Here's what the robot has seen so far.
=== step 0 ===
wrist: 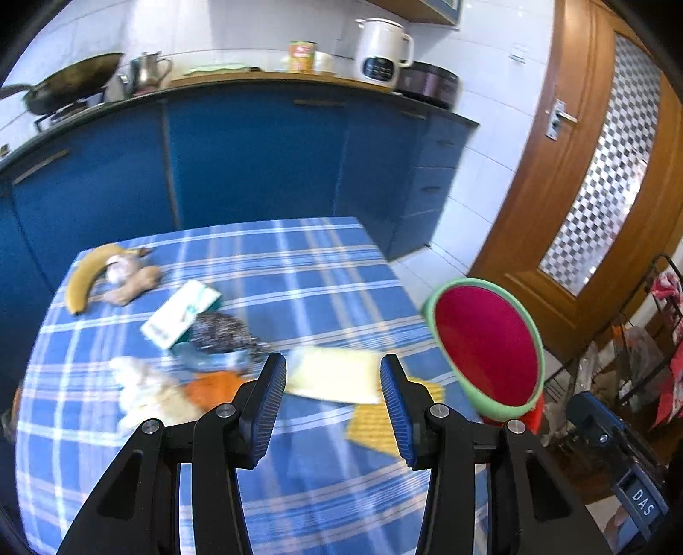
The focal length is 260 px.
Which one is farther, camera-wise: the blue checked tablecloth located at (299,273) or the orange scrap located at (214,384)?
Looks like the blue checked tablecloth.
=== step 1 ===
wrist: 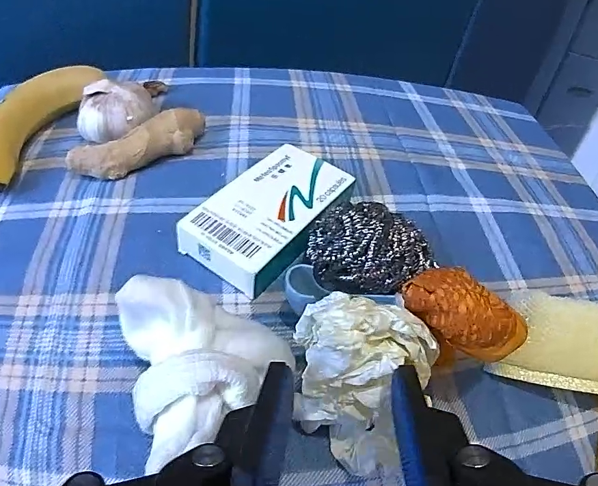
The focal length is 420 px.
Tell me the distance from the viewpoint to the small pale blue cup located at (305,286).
Looks like 17.8 cm.
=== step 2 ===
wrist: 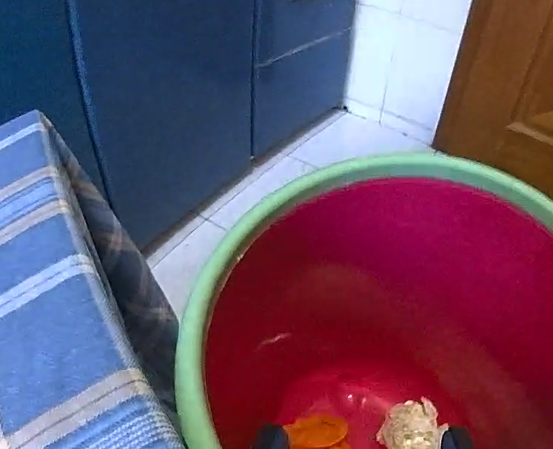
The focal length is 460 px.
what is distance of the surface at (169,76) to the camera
I'd estimate 75.2 cm.
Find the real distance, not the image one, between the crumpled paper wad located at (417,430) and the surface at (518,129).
Around 81.5 cm, point to point.
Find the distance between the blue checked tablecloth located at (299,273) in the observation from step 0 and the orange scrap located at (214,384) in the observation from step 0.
Straight line: 20.2 cm.
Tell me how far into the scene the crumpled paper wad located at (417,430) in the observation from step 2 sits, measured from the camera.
Depth: 35.3 cm.
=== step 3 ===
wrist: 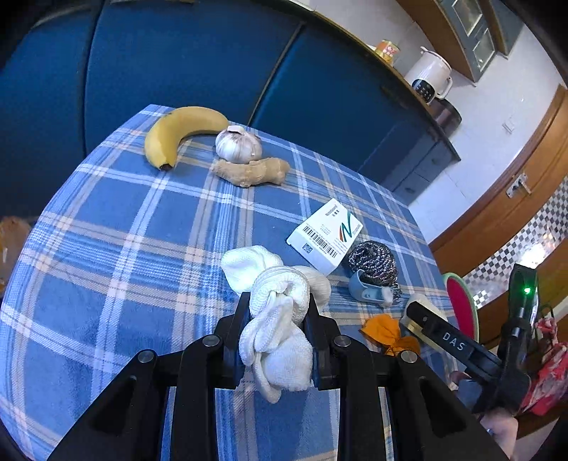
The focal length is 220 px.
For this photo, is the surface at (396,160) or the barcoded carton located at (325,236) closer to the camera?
That would be the barcoded carton located at (325,236).
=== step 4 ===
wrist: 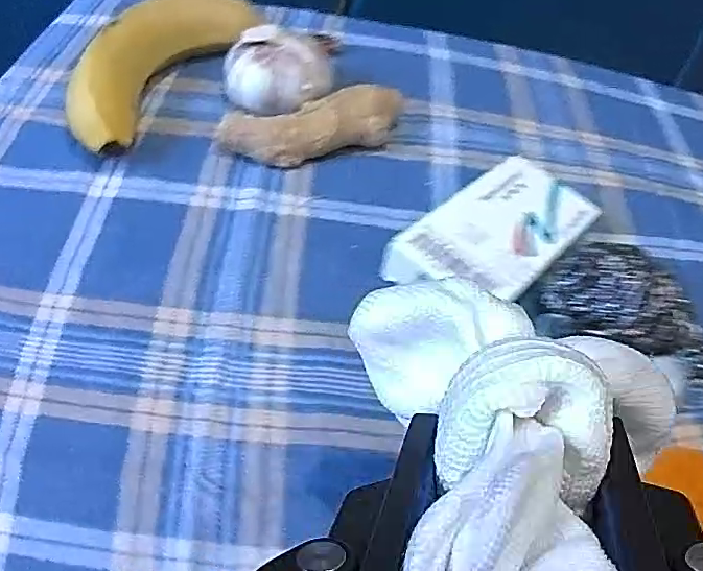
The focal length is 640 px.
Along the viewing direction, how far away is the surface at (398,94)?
Around 30.8 cm.
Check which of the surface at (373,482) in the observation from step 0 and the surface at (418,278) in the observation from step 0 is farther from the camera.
I'd go with the surface at (418,278) in the observation from step 0.
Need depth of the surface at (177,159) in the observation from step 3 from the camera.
Roughly 20.4 cm.
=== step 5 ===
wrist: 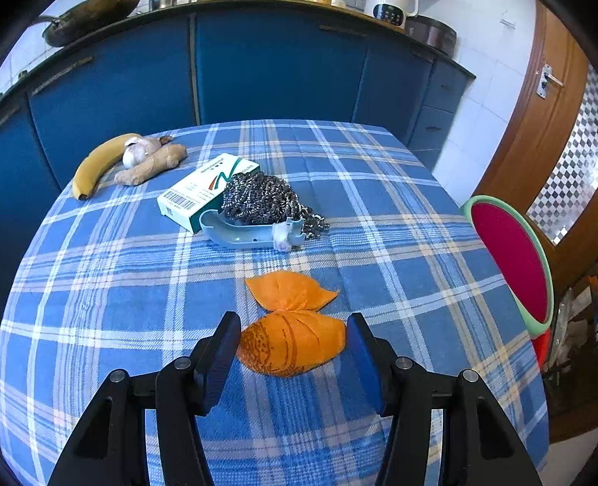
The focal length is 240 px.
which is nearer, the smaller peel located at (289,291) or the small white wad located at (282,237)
The smaller peel.
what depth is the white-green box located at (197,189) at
About 18.5 cm.
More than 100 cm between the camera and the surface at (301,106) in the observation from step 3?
No.
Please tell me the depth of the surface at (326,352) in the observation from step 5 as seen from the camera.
11.5 cm or so.
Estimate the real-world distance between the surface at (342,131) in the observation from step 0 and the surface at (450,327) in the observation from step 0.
~57.2 cm
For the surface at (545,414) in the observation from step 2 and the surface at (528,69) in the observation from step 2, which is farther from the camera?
The surface at (528,69) in the observation from step 2 is deeper.
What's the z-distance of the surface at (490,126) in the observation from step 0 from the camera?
I'd say 89.9 cm.
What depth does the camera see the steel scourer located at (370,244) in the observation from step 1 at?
It's roughly 17.6 cm from the lens.
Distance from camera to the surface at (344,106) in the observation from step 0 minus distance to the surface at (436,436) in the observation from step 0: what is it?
Around 50.5 cm deeper.
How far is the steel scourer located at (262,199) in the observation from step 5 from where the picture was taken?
16.2 cm from the camera.
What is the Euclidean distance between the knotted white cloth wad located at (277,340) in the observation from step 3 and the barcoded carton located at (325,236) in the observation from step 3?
Approximately 13.4 cm.
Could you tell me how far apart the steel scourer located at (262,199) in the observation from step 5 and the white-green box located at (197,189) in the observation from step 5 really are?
About 6.7 cm apart.
